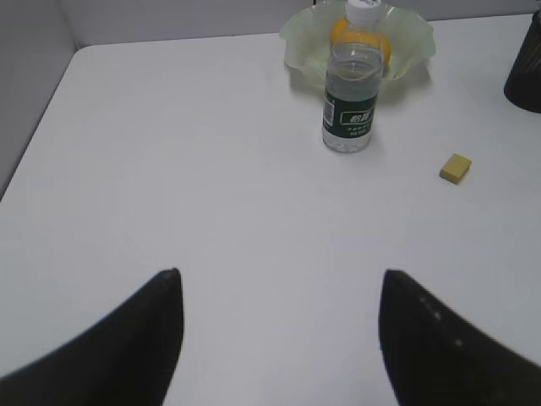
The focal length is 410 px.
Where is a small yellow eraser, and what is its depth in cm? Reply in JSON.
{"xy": [453, 171], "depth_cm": 45.4}
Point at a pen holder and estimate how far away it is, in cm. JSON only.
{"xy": [522, 86], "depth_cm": 52.8}
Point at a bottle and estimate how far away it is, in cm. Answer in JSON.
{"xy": [356, 61], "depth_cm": 41.7}
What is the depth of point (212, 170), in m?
0.488
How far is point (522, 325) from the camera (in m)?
0.350
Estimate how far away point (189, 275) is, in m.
0.395
